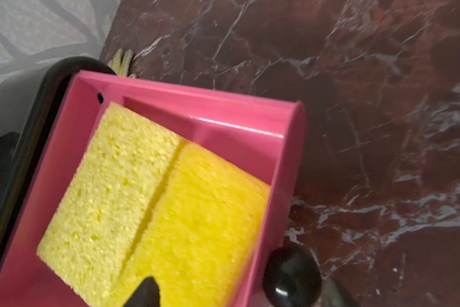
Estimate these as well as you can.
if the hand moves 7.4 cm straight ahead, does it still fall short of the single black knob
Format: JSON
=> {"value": false}
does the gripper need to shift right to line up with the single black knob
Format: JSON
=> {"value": true}
